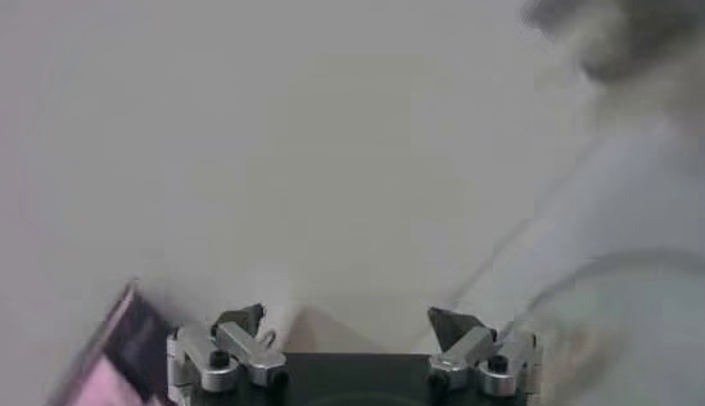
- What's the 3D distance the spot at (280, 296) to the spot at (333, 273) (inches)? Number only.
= 4.1
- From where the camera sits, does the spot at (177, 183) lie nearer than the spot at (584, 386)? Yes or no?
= no
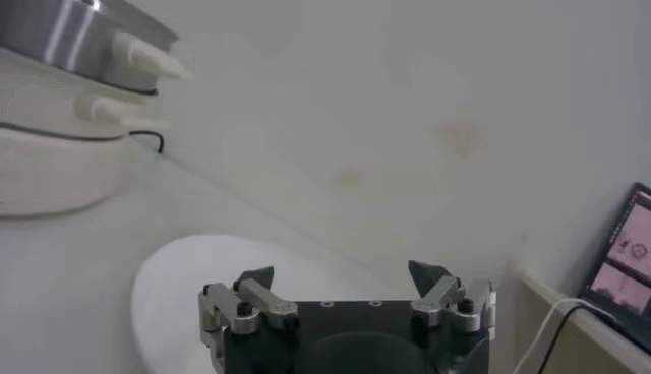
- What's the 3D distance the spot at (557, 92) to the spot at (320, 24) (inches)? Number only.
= 18.1
